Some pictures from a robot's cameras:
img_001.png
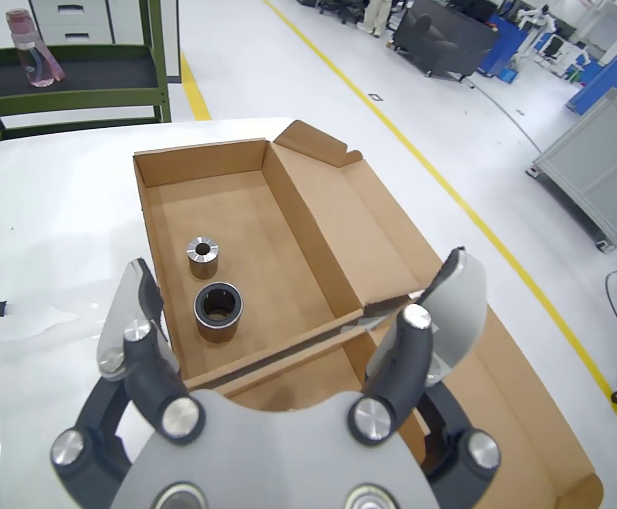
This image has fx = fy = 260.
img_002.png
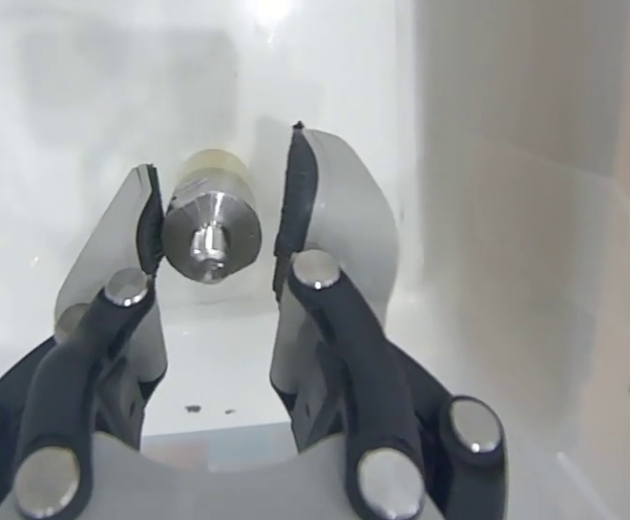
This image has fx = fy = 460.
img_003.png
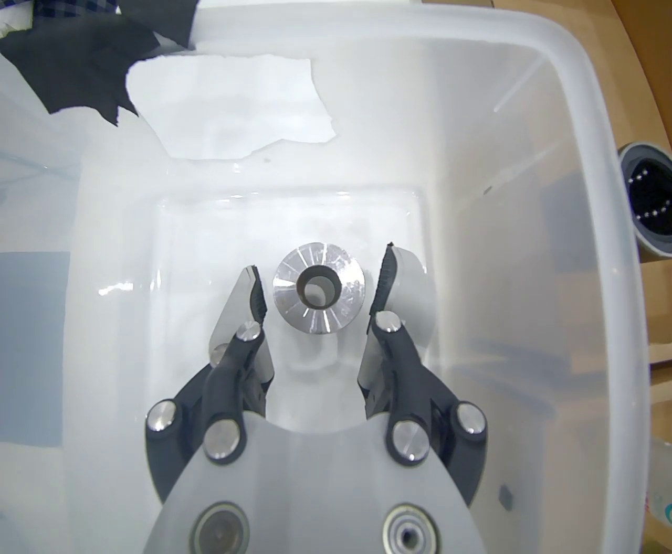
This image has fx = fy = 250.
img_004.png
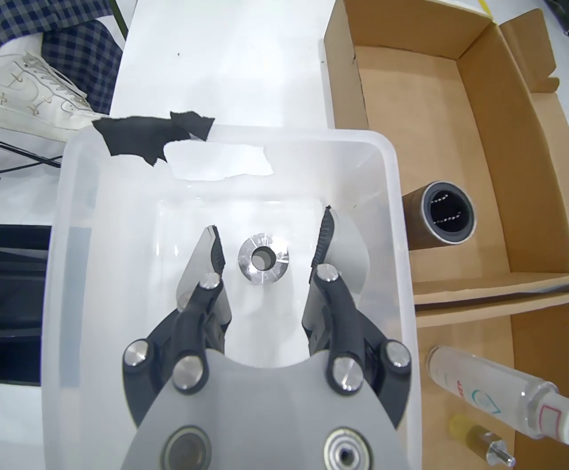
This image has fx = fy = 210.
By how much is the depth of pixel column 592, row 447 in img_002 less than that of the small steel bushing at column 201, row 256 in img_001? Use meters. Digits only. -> 0.20
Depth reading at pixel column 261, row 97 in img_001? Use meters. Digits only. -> 1.62
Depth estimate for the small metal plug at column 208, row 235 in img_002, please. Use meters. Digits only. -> 0.11
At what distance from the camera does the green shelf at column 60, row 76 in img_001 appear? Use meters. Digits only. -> 0.69
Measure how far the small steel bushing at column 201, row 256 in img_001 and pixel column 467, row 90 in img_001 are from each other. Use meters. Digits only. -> 3.57
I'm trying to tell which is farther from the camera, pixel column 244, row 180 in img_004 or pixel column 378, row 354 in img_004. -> pixel column 244, row 180 in img_004
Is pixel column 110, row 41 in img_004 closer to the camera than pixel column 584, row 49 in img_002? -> no
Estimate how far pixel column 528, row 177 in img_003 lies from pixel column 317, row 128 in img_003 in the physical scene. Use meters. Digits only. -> 0.08
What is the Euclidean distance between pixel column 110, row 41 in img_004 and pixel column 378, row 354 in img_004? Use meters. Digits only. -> 0.61
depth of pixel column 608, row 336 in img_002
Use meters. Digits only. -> 0.10
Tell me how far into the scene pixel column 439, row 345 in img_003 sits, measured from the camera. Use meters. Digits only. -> 0.15
